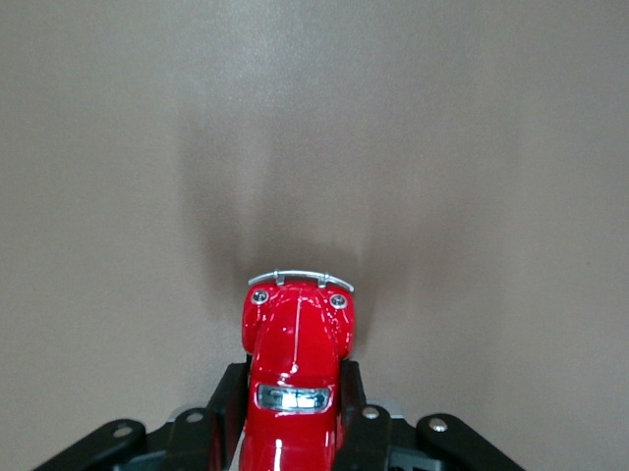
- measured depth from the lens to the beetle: 0.13 m
